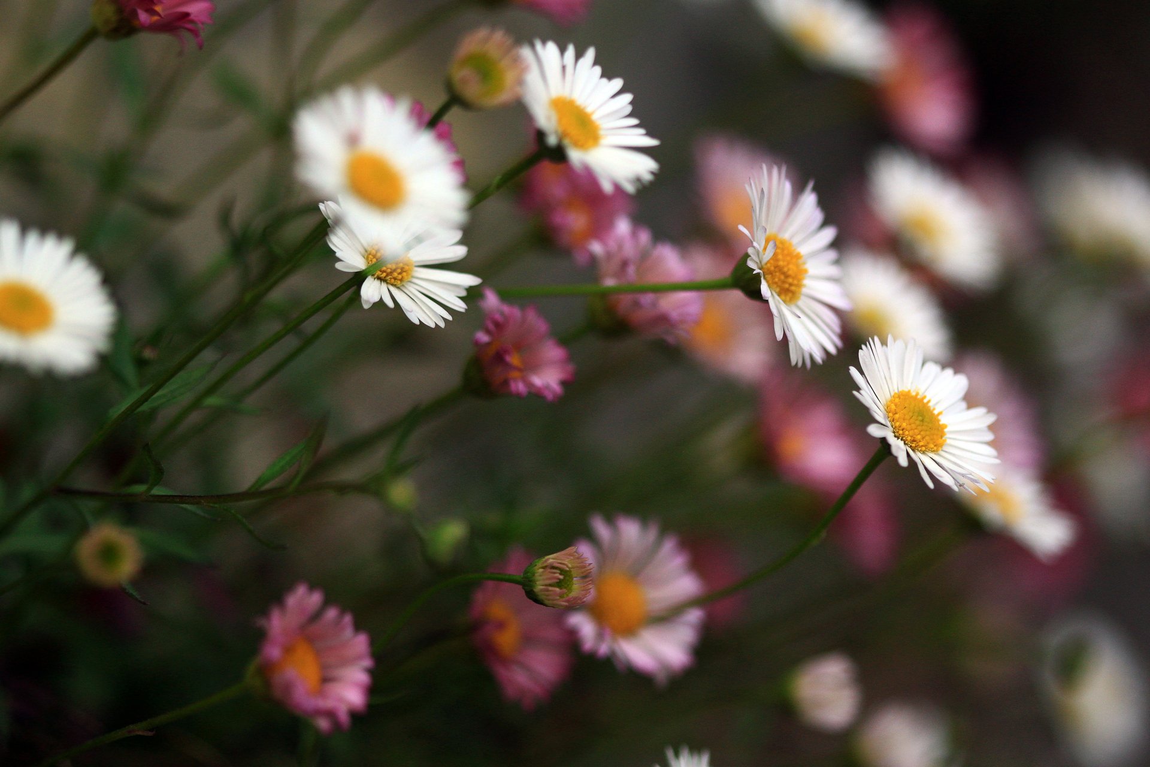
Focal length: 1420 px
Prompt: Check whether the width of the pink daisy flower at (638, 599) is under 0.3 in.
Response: no

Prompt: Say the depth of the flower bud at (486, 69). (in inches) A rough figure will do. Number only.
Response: 6

